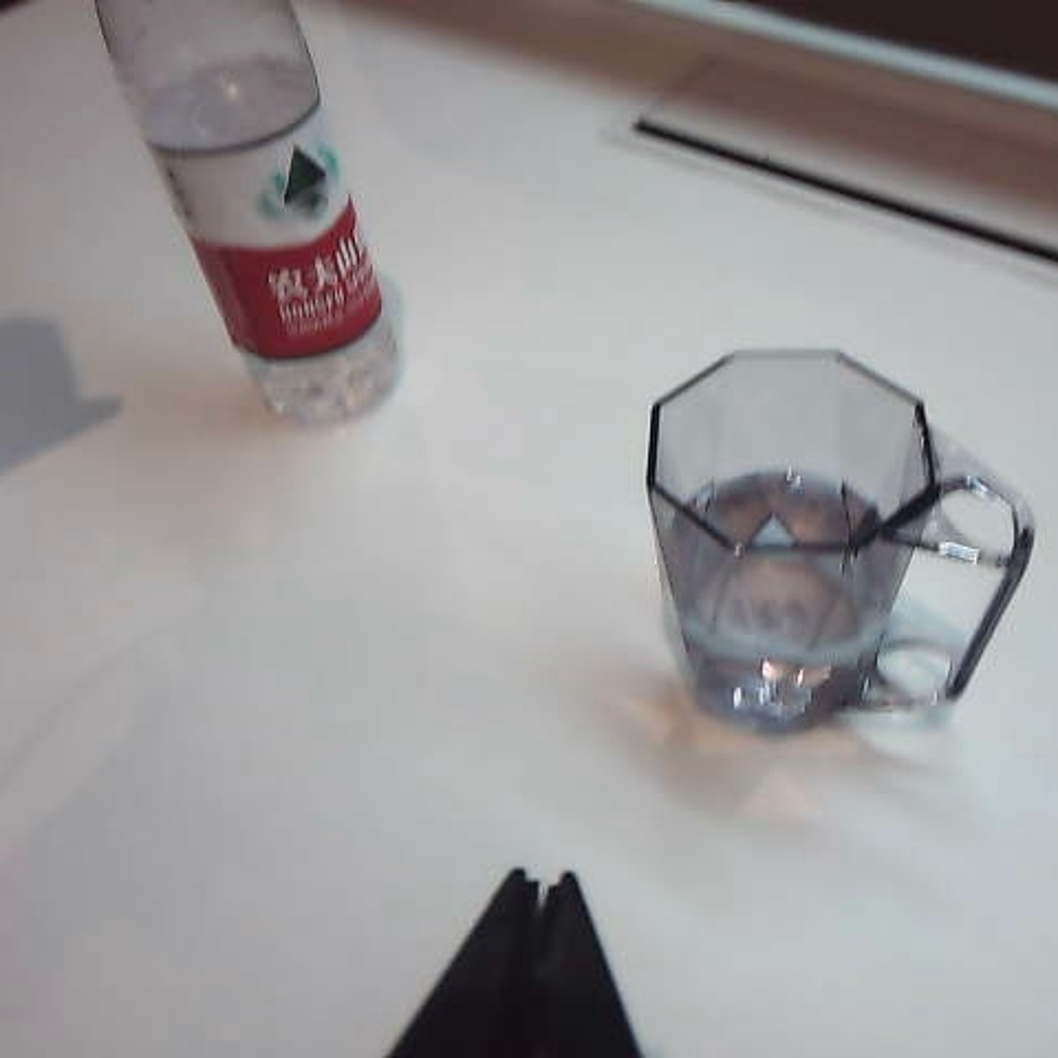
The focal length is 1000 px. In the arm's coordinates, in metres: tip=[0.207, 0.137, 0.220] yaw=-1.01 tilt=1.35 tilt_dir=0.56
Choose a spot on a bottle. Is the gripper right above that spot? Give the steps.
Bottle: pixel (214, 71)
Going straight down, the gripper lands: below the image
Offset right in the image ≈ -0.139 m
Offset up in the image ≈ 0.298 m
Image right, in the arm's axes = (cos(yaw), sin(yaw)) = (cos(-1.01), sin(-1.01)) = (0.532, -0.847)
Image up, in the arm's axes = (-sin(yaw), cos(yaw)) = (0.847, 0.532)
Move = offset right · image right + offset up · image up = -0.139 · (0.532, -0.847) + 0.298 · (0.847, 0.532) = (0.178, 0.276) m
Goal = tip + move = (0.207, 0.137) + (0.178, 0.276) = (0.385, 0.413) m
Distance to move = √(0.178² + 0.276²) = 0.328 m
Lined up (within 0.02 m)? 0.328 ≥ 0.02, so no
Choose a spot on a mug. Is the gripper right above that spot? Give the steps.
Mug: pixel (801, 474)
Going straight down, the gripper lands: below the image
Offset right in the image ≈ 0.055 m
Offset up in the image ≈ 0.203 m
Image right, in the arm's axes = (cos(yaw), sin(yaw)) = (cos(-1.01), sin(-1.01)) = (0.532, -0.847)
Image up, in the arm's axes = (-sin(yaw), cos(yaw)) = (0.847, 0.532)
Move = offset right · image right + offset up · image up = 0.055 · (0.532, -0.847) + 0.203 · (0.847, 0.532) = (0.201, 0.061) m
Goal = tip + move = (0.207, 0.137) + (0.201, 0.061) = (0.408, 0.198) m
Distance to move = √(0.201² + 0.061²) = 0.210 m
Lined up (within 0.02 m)? 0.210 ≥ 0.02, so no
